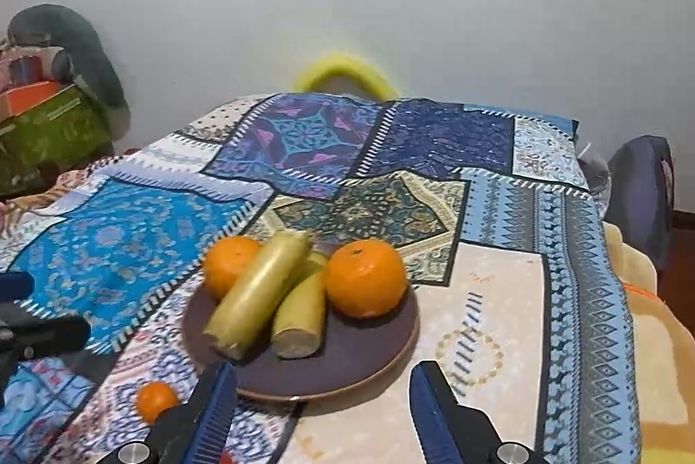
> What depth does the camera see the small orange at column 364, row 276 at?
Approx. 324mm.
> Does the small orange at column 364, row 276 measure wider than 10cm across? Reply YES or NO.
NO.
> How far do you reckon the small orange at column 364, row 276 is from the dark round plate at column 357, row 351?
Approx. 58mm.
